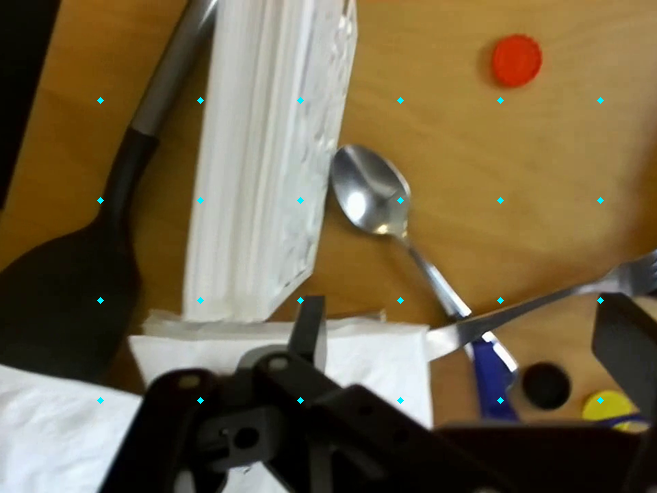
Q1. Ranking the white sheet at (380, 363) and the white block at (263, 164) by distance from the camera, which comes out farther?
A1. white sheet

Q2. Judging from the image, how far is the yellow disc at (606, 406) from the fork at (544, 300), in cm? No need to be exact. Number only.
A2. 8

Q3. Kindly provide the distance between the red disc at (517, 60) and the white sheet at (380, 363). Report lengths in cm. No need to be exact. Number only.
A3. 21

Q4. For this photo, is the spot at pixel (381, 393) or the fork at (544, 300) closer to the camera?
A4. spot at pixel (381, 393)

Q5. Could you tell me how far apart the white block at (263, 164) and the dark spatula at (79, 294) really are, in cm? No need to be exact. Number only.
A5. 21

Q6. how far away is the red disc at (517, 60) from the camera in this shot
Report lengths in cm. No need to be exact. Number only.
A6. 32

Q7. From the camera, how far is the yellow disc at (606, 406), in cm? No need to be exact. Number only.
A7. 33

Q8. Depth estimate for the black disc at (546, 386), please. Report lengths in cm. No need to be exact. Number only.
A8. 33

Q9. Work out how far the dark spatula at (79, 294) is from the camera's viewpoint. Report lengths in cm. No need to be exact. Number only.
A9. 32

